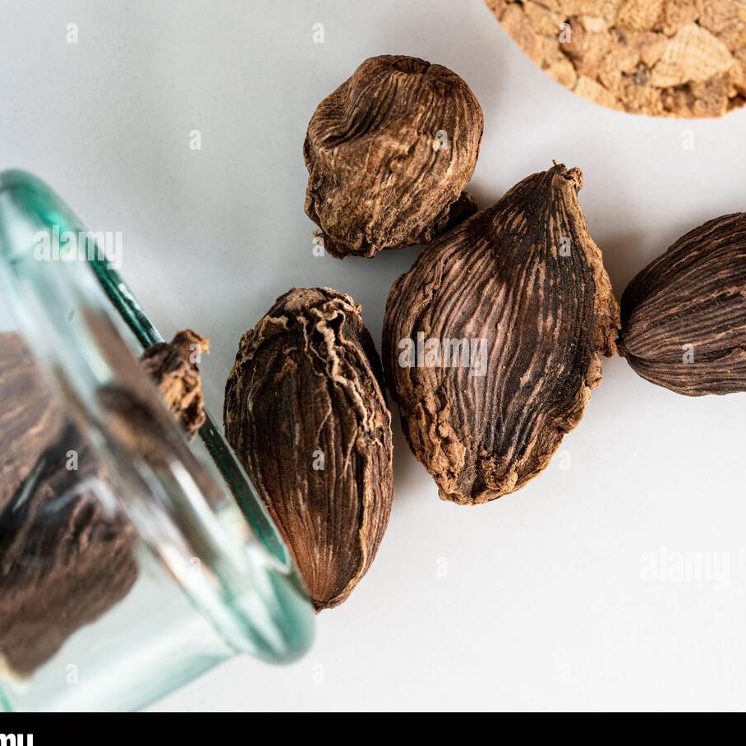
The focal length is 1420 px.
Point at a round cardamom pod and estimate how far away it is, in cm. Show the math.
Location: (502, 338)
Edge pixels: (450, 498), (556, 164)
Span in pixels = √((556 − 450)² + (498 − 164)²) = 350 px
Actual span ≈ 3.2 cm
Depth = focal length × actual span / span in pixels = 1420 × 3.2 / 350 = 13.0 cm
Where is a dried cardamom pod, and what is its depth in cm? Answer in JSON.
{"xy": [73, 529], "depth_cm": 10.3}
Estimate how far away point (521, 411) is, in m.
0.13
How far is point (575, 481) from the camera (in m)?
0.14
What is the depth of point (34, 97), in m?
0.14
